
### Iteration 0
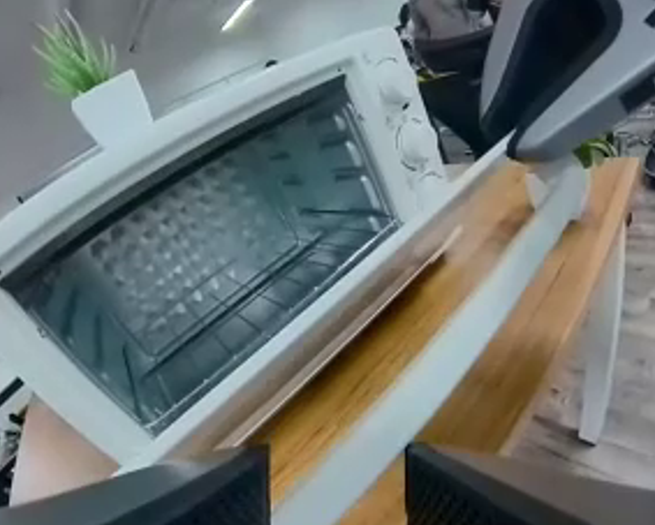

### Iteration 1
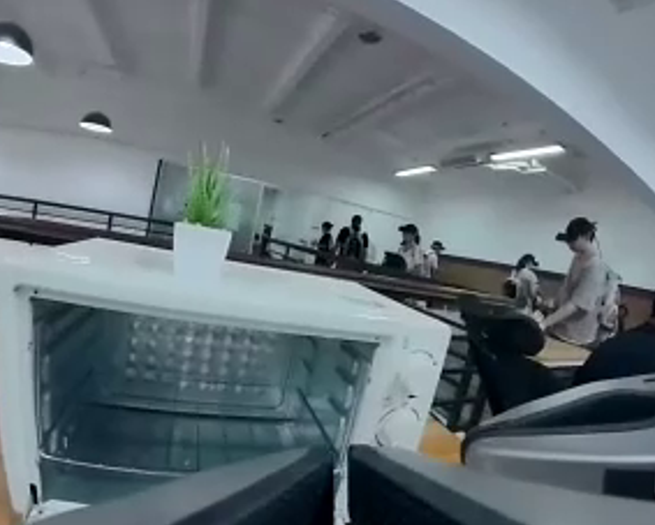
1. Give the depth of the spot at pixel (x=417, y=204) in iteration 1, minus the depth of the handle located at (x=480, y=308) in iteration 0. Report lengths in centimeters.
612.7
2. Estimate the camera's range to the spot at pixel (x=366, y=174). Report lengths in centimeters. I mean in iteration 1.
630.9
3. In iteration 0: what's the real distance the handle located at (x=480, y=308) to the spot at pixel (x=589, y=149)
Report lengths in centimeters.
31.7
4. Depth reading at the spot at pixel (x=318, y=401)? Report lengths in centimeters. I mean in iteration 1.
45.5
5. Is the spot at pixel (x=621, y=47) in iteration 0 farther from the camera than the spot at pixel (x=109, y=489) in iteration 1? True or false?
false
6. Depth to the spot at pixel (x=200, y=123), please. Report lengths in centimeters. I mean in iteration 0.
22.3
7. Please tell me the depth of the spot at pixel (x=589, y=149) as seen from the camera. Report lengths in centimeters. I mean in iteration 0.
30.9
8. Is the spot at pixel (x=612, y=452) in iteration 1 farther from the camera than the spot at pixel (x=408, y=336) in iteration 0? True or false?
false
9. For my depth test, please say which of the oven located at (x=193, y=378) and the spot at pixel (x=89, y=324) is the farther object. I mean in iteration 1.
oven located at (x=193, y=378)
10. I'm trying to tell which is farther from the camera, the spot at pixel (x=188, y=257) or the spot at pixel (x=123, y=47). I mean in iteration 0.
spot at pixel (x=123, y=47)
